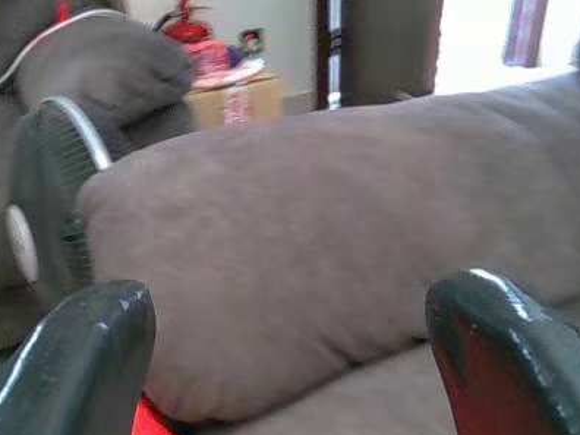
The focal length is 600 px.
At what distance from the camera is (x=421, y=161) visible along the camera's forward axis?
52.7cm

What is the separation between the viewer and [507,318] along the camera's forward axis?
8.0cm

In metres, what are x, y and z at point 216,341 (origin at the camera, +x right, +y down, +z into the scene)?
(-0.052, 0.088, 0.410)

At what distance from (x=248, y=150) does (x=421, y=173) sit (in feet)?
0.488

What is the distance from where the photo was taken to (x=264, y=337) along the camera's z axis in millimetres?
421

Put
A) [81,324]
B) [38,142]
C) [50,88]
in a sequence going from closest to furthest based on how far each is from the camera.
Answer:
[81,324]
[38,142]
[50,88]

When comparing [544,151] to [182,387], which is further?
[544,151]

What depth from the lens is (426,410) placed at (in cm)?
41.6

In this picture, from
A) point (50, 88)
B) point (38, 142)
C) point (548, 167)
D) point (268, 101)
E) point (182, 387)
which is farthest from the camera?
point (268, 101)

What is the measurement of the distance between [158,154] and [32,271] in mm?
310

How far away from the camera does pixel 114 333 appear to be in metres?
0.077

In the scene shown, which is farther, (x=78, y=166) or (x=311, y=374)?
(x=78, y=166)

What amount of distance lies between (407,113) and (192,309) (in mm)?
304

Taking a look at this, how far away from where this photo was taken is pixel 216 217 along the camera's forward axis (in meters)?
0.447

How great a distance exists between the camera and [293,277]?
43.8 centimetres

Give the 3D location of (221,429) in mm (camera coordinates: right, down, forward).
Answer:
(-51, 158, 432)

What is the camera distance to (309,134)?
53.6 cm

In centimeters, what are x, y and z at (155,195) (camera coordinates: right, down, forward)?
(-10.5, -1.7, 46.0)

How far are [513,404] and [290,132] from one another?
476mm

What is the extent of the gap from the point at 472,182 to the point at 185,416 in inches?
12.31

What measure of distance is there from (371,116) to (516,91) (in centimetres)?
19.7

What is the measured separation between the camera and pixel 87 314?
7.9 centimetres

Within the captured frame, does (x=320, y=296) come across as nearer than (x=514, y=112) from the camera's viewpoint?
Yes
